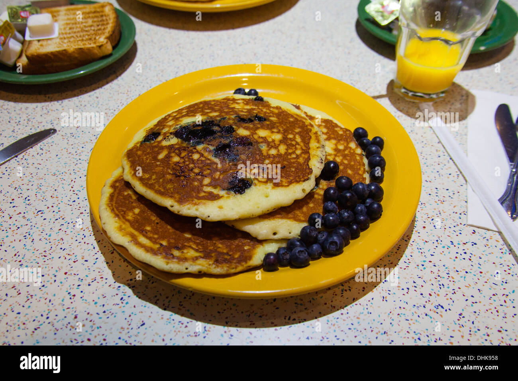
The depth offset of the jam packet seen at (20, 15) relative to the blueberry pancake seen at (226, 158) is 167 millimetres.
The depth offset of pixel (490, 38) relative to the pile of blueberry seen at (337, 212) is 176 millimetres.
The depth offset of pixel (323, 85) relative to the stack of pancakes seen at (224, 182) is 118 millimetres.
Pixel (501, 275) has a depth from the camera of 311 millimetres.
Along the camera's viewing axis, pixel (160, 188) is 308 millimetres out.
A string stretched from pixel (490, 38) to the jam packet seen at (20, 15) would measure 594 millimetres.
